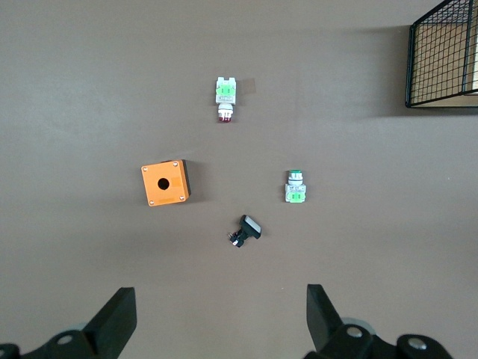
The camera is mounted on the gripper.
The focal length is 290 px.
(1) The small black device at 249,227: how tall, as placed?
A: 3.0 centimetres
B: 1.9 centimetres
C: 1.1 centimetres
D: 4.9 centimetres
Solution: A
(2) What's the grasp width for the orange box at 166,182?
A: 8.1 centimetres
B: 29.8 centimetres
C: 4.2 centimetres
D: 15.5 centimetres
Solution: A
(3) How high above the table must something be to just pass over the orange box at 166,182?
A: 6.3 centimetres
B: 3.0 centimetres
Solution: A
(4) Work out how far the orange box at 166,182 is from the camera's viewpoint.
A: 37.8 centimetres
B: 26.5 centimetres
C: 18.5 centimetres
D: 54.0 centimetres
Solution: D
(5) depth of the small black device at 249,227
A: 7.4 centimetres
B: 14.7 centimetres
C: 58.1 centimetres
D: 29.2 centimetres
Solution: C
